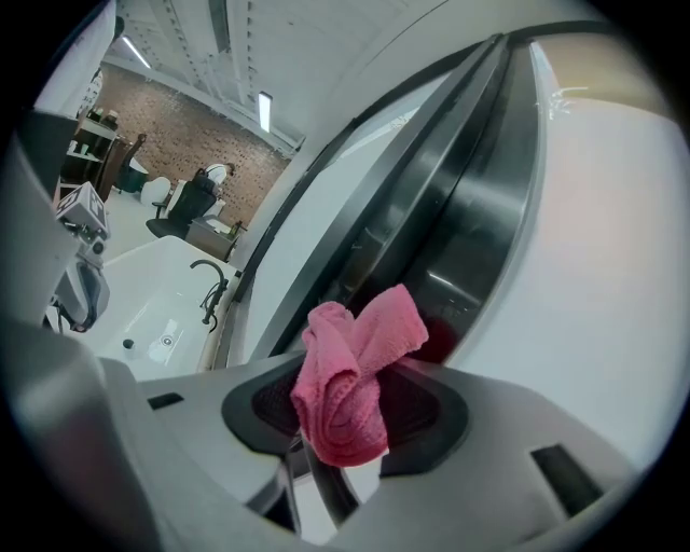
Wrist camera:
> How much distance separates the camera from the cloth at (350, 372)?
A. 71 mm
B. 46 mm
C. 111 mm
D. 29 mm
A. 71 mm
> Distance of the point at (232, 197) from camera < 2000 mm?
A. No
B. Yes
A. No
> Can you tell if the point at (403, 271) is closer to the camera than the point at (244, 179)?
A. No
B. Yes
B. Yes
> distance camera the point at (252, 234)
A. 1363 mm
B. 2473 mm
B. 2473 mm
> Can you tell how far the point at (235, 359) is from the camera?
A. 1627 mm
B. 407 mm
C. 3254 mm
D. 814 mm
D. 814 mm
> How far is the point at (343, 288) from where the picture was taken?
A. 167 mm
B. 108 mm
A. 167 mm
> What's the camera's distance to the point at (405, 224)?
A. 150 mm
B. 73 mm
C. 215 mm
D. 105 mm
A. 150 mm
> Report the point-to-point distance between the point at (252, 234) and the cloth at (350, 372).
A. 2967 mm
B. 4352 mm
A. 2967 mm
